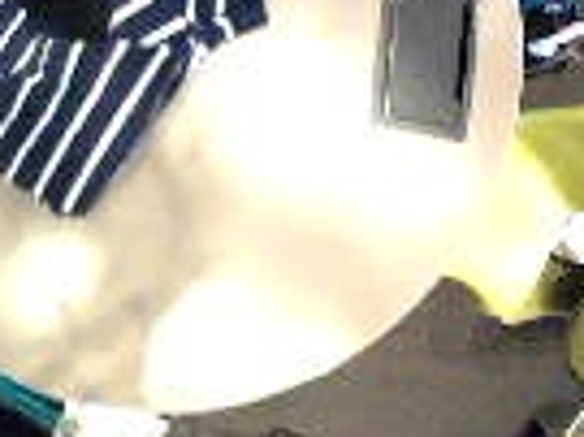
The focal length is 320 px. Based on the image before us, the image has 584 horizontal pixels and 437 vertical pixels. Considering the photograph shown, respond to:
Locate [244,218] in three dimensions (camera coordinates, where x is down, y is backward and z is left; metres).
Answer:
(0.000, -0.321, 0.047)

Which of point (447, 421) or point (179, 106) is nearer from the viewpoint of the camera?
point (179, 106)

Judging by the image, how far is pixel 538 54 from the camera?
0.497 m

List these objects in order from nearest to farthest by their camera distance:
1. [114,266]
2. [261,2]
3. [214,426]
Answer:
[261,2], [114,266], [214,426]

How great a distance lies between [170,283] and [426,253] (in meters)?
0.297

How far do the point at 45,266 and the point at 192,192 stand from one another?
17.1 centimetres

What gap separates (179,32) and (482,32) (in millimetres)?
363

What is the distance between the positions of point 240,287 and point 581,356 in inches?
57.90

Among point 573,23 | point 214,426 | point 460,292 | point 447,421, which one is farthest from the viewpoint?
point 447,421

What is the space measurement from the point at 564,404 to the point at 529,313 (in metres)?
1.719

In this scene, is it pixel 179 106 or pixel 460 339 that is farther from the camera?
pixel 460 339

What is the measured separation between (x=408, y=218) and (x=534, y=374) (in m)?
2.263

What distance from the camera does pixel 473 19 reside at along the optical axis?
1.078 feet

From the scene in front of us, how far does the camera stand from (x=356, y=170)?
33.9cm

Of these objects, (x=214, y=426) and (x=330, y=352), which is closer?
(x=330, y=352)

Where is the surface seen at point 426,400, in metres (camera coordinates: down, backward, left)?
(0.960, -1.474, -0.685)

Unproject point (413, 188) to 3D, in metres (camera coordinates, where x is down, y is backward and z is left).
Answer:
(-0.036, -0.360, -0.140)

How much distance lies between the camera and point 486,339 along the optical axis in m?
1.486

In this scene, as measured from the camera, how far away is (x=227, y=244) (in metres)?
0.322

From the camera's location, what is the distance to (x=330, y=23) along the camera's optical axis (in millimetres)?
300

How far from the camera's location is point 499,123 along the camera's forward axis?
0.371 meters

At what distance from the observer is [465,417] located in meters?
1.600

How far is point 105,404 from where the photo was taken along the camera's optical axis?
0.325m
